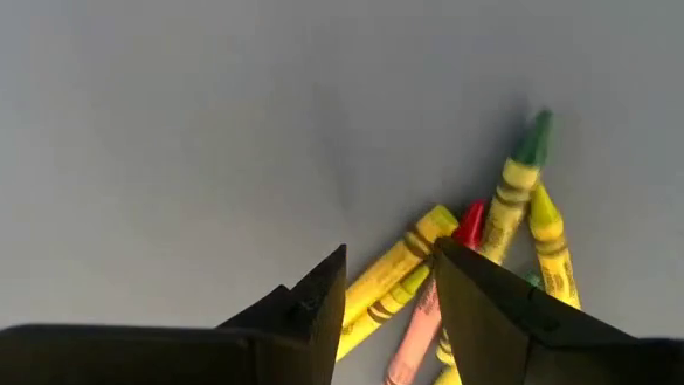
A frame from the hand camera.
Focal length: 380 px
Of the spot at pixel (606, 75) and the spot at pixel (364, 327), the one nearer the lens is the spot at pixel (606, 75).
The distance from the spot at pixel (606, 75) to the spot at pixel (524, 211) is 3.9 centimetres.
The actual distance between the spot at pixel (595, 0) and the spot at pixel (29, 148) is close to 15.0 centimetres.
